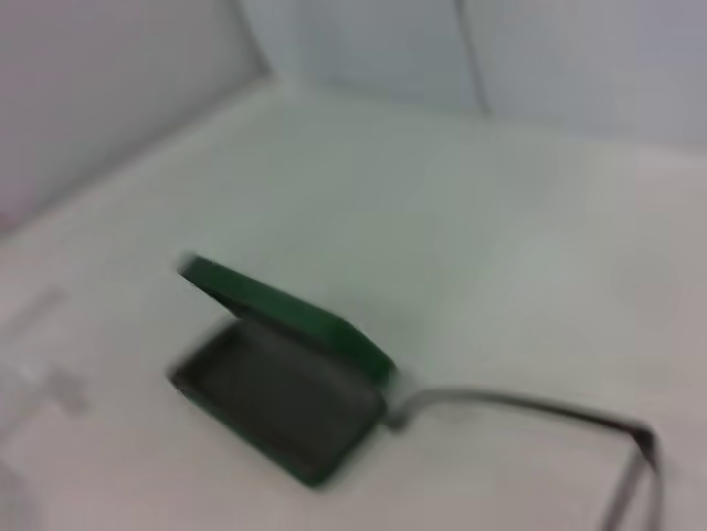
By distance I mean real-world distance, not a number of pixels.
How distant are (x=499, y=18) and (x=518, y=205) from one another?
0.15 metres

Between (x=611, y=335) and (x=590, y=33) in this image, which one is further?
(x=590, y=33)

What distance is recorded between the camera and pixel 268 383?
0.43m

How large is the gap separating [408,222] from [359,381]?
0.17 metres

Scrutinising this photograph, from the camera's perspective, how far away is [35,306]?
2.065 feet

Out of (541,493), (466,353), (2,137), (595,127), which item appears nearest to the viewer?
(541,493)

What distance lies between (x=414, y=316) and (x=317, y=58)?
447 mm

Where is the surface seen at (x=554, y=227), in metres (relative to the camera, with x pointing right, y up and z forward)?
(0.134, 0.028, 0.465)

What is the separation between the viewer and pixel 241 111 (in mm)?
841

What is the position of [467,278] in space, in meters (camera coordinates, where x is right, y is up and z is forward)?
(0.073, -0.007, 0.455)

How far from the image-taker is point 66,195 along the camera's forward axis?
0.80m

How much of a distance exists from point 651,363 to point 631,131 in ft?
0.72

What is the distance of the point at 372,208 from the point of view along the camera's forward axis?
56.4 cm

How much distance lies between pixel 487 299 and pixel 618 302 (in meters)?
0.08

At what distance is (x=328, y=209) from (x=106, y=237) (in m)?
0.26

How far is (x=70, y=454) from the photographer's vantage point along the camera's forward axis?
0.46m

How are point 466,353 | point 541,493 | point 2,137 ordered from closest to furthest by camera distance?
point 541,493 < point 466,353 < point 2,137

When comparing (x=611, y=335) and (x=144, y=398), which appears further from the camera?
(x=144, y=398)

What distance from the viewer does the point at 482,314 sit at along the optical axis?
422 millimetres

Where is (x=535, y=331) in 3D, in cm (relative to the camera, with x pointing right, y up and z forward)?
(10.3, -3.8, 39.7)

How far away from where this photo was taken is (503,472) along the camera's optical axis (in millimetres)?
333

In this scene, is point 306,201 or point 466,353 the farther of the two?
point 306,201

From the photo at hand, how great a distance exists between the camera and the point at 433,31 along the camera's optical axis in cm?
60.7
